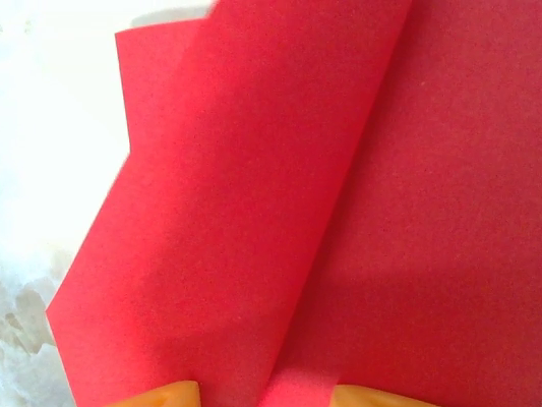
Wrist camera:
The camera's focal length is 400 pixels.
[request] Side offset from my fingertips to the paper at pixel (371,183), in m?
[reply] right: 0.018m
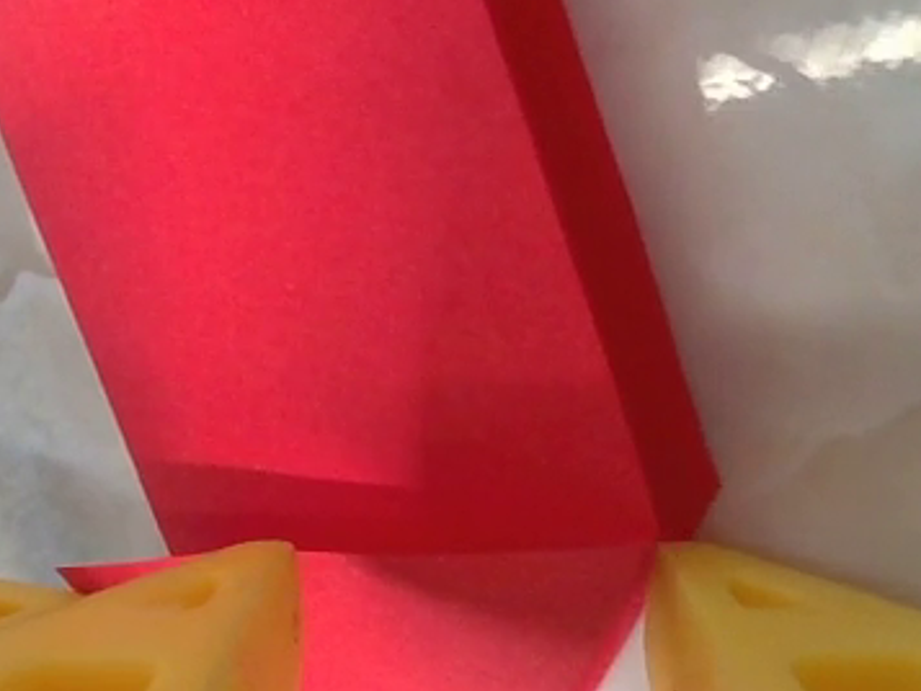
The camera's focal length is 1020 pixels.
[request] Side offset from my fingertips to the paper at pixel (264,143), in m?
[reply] left: 0.022m
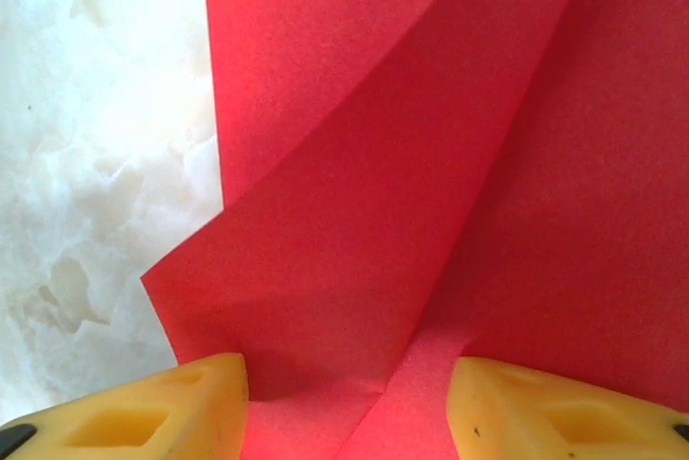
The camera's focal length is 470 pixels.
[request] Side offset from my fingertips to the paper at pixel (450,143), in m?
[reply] right: 0.015m
